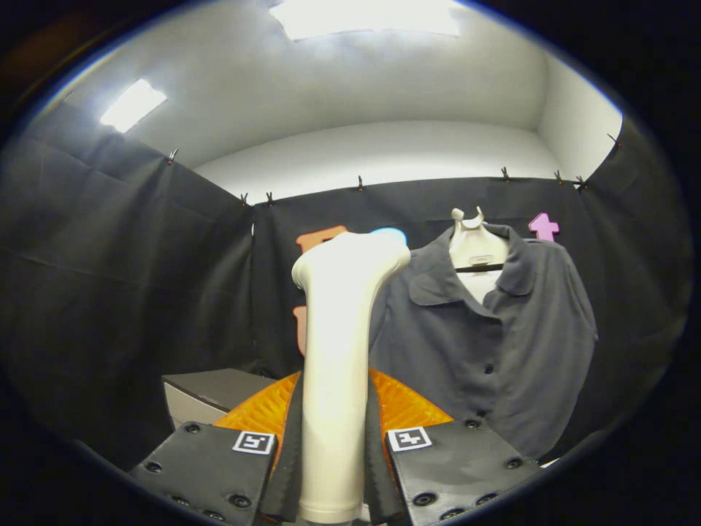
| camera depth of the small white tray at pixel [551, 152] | no small white tray visible |
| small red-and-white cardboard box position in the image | no small red-and-white cardboard box visible |
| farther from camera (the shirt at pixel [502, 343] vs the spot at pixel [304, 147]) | the spot at pixel [304, 147] |
